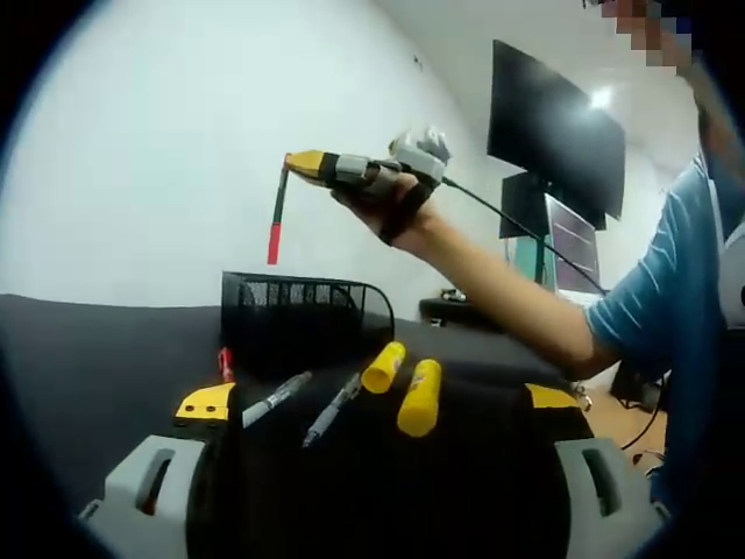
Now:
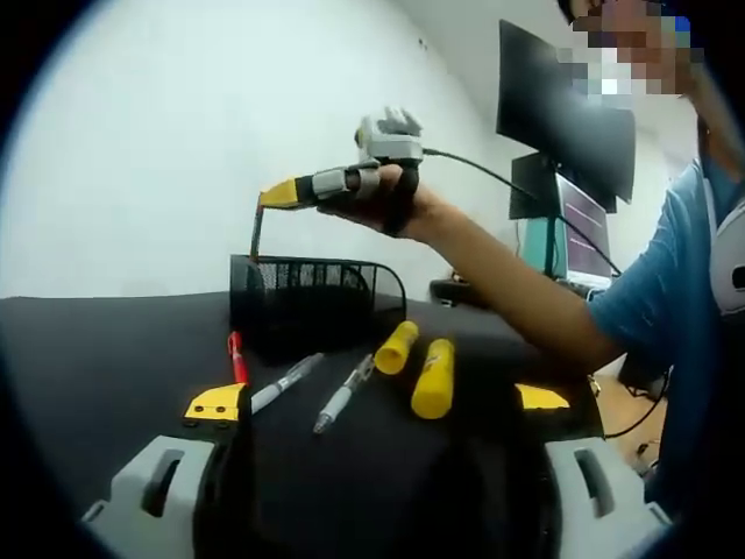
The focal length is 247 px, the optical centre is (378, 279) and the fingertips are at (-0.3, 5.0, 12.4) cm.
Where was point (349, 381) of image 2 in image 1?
[337, 400]
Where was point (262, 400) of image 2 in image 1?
[252, 415]
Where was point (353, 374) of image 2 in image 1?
[340, 393]
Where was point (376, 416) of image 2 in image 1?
[362, 434]
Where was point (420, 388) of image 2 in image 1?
[406, 406]
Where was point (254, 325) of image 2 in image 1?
[244, 342]
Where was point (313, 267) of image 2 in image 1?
[303, 286]
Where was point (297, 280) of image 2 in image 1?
[287, 298]
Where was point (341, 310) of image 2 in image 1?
[330, 329]
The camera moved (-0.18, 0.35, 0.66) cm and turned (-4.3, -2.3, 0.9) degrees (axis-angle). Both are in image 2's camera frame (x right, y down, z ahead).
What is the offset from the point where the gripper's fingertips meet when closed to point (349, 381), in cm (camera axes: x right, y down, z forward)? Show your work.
Match in image 1: (337, 400)
Lens distortion: small
With the camera's turn undone = (337, 400) rotated by (4.3, 2.3, -0.9) degrees = (350, 378)
Shift in y = 378 - 381 = -3 px, too small to triangulate
Depth: about 19.3 cm
Right of the camera: about -2.4 cm
Down from the camera: about 8.5 cm
Offset = (right, down, depth) - fingertips = (-2.4, 8.5, 19.3) - (-0.3, 5.0, 12.4) = (-2.1, 3.5, 6.9) cm
Would closing now pinch that exact spot? no
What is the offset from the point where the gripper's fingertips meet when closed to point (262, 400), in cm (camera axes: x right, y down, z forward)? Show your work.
Match in image 1: (252, 415)
Lens distortion: too large to triangulate
Depth: about 14.8 cm
Right of the camera: about -8.3 cm
Down from the camera: about 8.6 cm
Offset = (right, down, depth) - fingertips = (-8.3, 8.6, 14.8) - (-0.3, 5.0, 12.4) = (-8.0, 3.6, 2.4) cm
Would closing now pinch that exact spot? no
